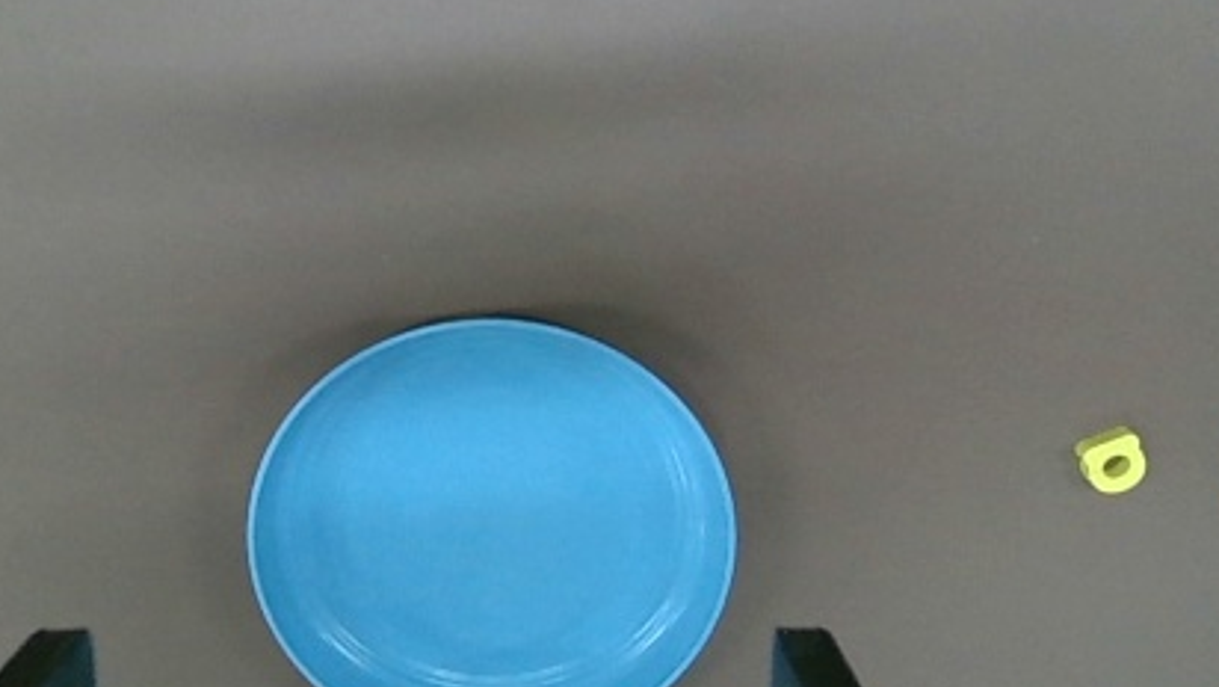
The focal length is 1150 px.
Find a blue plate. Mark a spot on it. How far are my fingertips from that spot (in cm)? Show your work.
Where the fingertips would meet: pixel (437, 654), depth ≈ 16.4 cm
Blue plate: pixel (495, 519), depth ≈ 48.2 cm
Forward = object depth − fingertip depth = 48.2 − 16.4 = 31.8 cm
Right of the fingertips ≈ 0.5 cm
Down from the fingertips ≈ 6.3 cm
Distance = √(forward² + right² + down²) = √(31.8² + 0.5² + 6.3²) = 32.4 cm
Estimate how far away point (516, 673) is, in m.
0.495
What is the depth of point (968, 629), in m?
0.503
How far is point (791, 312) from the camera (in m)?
0.466
